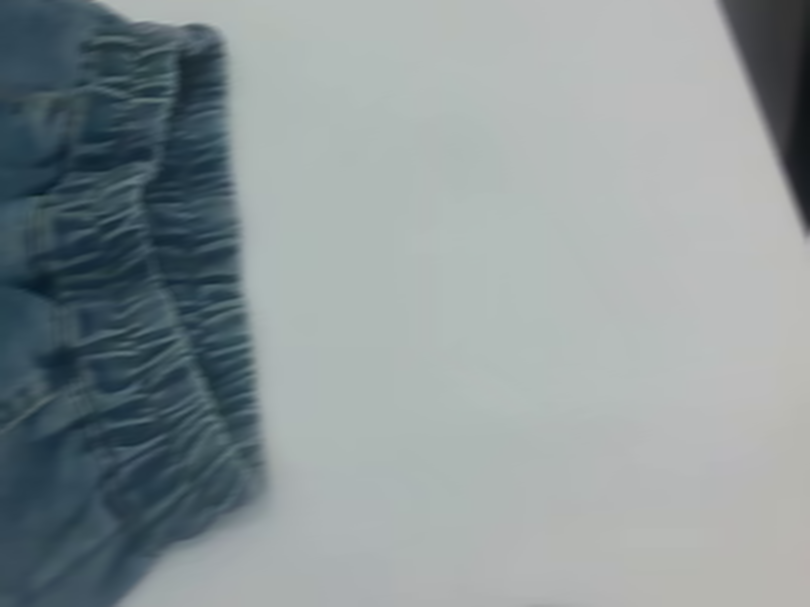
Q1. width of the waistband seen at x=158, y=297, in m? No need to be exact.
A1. 0.07m.

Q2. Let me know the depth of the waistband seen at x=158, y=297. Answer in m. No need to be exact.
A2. 0.53m.

